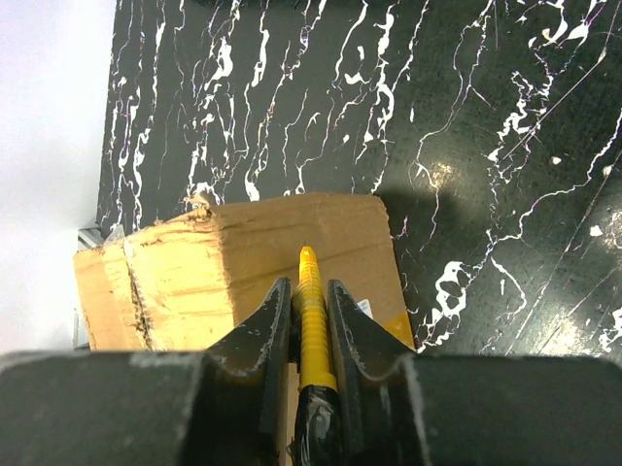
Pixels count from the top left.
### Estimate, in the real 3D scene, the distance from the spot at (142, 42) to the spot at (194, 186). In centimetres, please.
20.7 cm.

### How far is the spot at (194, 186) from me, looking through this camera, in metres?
0.450 m.

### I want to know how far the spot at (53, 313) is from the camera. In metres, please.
0.678 m.

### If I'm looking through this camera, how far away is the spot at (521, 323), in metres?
0.258 m.

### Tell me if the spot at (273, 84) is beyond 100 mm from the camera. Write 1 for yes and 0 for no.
1

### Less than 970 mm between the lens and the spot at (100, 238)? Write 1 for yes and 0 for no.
1

